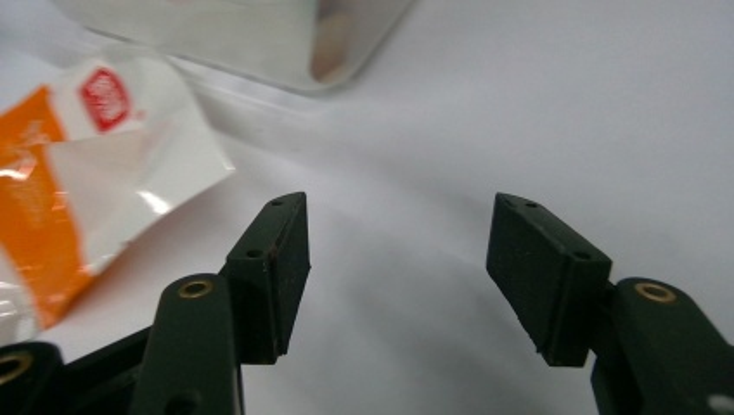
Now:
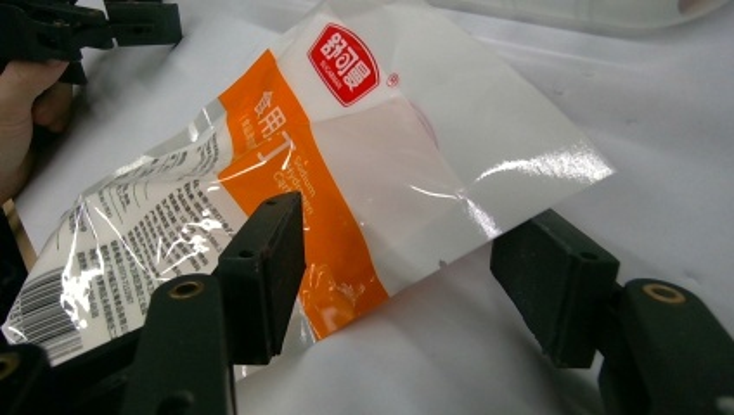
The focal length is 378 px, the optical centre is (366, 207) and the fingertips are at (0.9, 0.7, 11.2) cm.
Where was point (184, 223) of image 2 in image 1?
out of view
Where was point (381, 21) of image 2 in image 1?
[135, 69]
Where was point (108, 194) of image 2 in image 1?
out of view
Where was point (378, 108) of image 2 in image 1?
[120, 135]
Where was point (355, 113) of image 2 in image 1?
[99, 138]
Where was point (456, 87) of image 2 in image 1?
[170, 120]
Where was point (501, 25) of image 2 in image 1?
[236, 81]
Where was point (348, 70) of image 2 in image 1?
[107, 105]
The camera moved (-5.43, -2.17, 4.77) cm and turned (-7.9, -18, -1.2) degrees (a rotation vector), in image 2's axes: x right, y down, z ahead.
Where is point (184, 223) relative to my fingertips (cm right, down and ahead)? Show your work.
Match in image 1: out of view, so can't triangulate
Estimated depth ≈ 13.3 cm
Right of the camera = (x - centre x) × depth / focal length = (184 - 366) × 13.3 / 378 = -6.4 cm
Down from the camera = (y - centre y) × depth / focal length = (223 - 207) × 13.3 / 378 = 0.6 cm
Offset = (right, down, depth) - fingertips = (-6.4, 0.6, 13.3) - (0.9, 0.7, 11.2) = (-7.3, -0.1, 2.1) cm
Would the fingertips close on that exact spot? no
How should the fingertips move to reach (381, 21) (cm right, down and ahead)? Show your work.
Match in image 1: (135, 69)
Lens distortion: small
With the camera's turn undone = (135, 69) rotated by (7.9, 18, 1.2) degrees = (271, 25)
Disparity in x = 271 - 381 = -110 px
Pixels from centre = 271 - 366 = -95 px
Depth = (focal length × move right - pixels from centre × move ahead) / disparity = (378 × (-5.43) - (-95) × 4.77) / (-110) = (-2052.54 - (-453.15)) / (-110) = -1599.39 / (-110) = 14.5 cm
Right of the camera = (x - centre x) × depth / focal length = (381 - 366) × 14.5 / 378 = 0.6 cm
Down from the camera = (y - centre y) × depth / focal length = (21 - 207) × 14.5 / 378 = -7.1 cm
Offset = (right, down, depth) - fingertips = (0.6, -7.1, 14.5) - (0.9, 0.7, 11.2) = (-0.3, -7.8, 3.3) cm
Would the fingertips close on that exact spot? no
